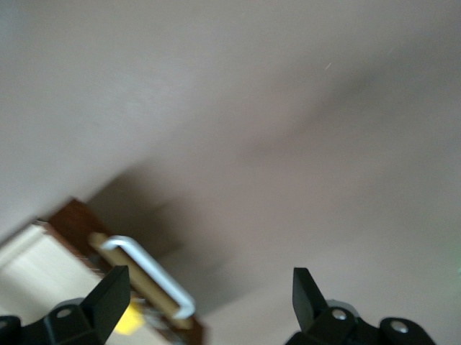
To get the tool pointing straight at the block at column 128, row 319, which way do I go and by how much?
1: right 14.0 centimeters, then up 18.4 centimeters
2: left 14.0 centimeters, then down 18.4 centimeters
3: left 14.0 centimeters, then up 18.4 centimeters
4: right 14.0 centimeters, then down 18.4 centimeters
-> 2
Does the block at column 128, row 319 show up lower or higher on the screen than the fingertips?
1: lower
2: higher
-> 1
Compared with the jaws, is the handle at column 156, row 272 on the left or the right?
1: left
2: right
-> 1
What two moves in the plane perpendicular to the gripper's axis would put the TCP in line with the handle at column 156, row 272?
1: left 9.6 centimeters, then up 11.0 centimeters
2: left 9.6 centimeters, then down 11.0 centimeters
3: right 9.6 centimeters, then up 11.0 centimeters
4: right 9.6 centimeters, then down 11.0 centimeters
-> 2
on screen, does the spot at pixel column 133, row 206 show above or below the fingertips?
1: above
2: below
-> 1
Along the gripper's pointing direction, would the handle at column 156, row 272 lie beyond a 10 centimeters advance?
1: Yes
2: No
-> 1
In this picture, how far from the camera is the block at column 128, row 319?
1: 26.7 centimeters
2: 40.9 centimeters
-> 2
